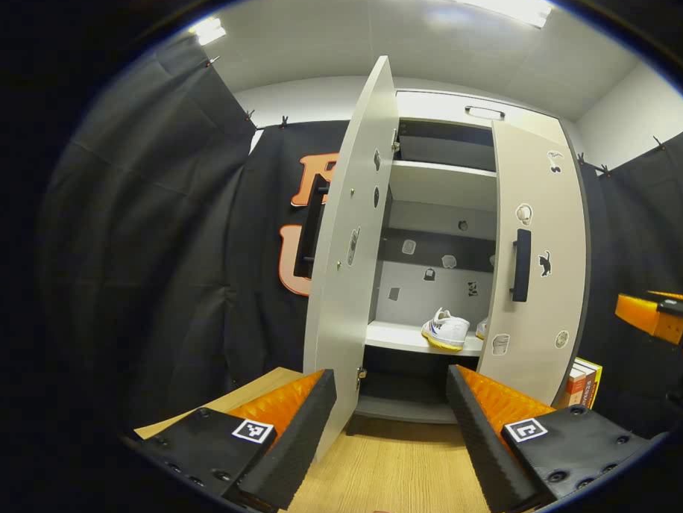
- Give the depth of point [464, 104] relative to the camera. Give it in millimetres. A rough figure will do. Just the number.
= 455
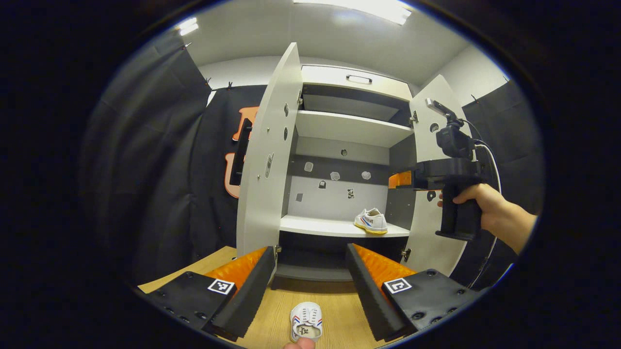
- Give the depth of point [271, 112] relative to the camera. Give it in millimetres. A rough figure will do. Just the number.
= 267
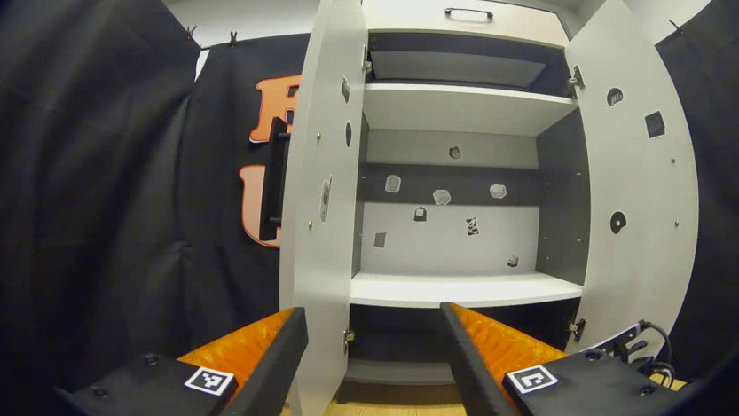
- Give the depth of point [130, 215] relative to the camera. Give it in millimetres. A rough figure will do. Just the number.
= 598
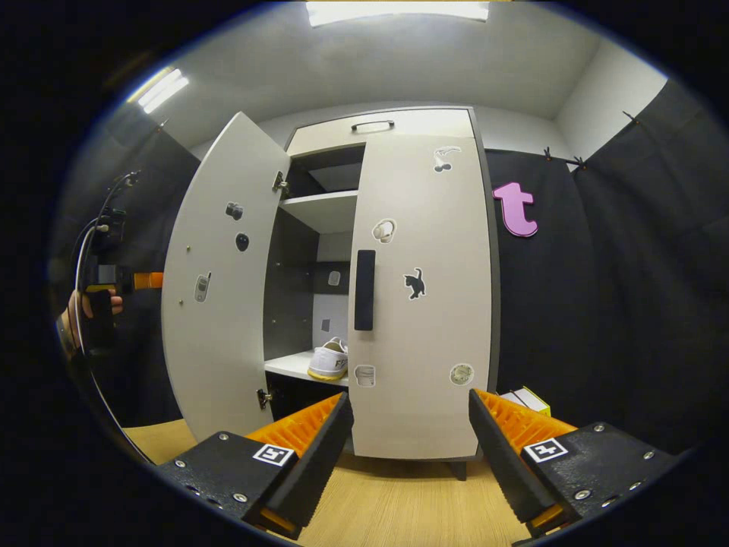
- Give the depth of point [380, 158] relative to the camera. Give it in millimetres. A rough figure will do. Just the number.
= 494
